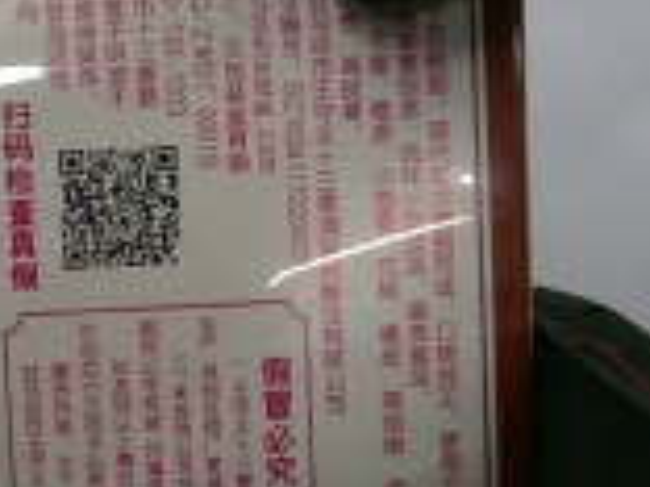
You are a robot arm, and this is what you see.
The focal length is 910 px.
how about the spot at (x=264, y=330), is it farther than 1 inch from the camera Yes
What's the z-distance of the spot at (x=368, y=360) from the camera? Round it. 3 inches
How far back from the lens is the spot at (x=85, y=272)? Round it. 3 inches
